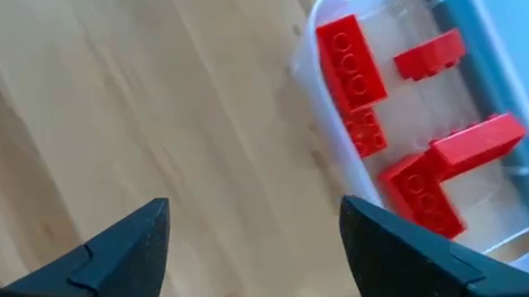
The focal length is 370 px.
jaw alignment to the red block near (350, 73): right by 0.078 m, up by 0.015 m
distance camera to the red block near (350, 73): 0.257 m
